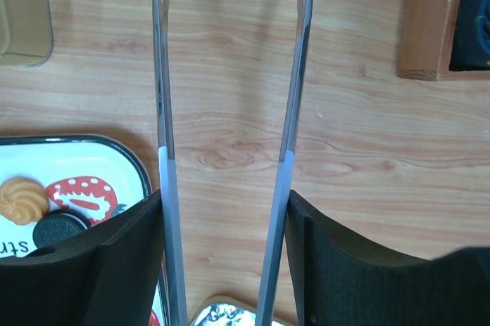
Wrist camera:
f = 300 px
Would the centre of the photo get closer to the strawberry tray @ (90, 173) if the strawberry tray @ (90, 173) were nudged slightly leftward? No.
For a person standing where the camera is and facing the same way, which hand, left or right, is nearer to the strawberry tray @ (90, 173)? Left.
